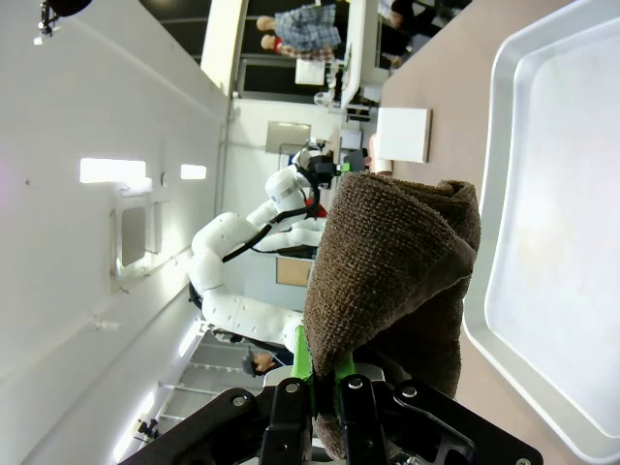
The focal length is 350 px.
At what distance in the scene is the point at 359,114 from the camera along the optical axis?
19.548 feet

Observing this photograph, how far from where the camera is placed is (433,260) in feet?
0.404

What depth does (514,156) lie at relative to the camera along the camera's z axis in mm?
356

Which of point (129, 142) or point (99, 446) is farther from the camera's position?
point (129, 142)

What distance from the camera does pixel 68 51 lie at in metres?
1.737

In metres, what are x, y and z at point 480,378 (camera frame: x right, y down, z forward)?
(0.216, 0.177, 0.392)

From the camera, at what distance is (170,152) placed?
3.868m

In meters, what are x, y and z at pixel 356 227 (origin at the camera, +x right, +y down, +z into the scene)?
(0.016, -0.004, 0.125)

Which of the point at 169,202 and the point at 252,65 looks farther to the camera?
the point at 252,65

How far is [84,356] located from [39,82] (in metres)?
1.989

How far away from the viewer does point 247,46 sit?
19.528 feet

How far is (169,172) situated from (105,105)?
1535 millimetres

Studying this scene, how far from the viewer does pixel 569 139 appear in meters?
0.262

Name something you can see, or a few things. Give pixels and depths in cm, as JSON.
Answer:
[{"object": "cloth", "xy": [387, 262], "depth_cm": 12.1}, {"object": "tray", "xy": [552, 194], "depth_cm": 28.9}]

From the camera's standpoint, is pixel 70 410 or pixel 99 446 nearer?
pixel 70 410

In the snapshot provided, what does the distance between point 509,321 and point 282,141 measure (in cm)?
606.3

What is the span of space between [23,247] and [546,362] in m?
2.350

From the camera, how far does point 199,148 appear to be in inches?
191.24
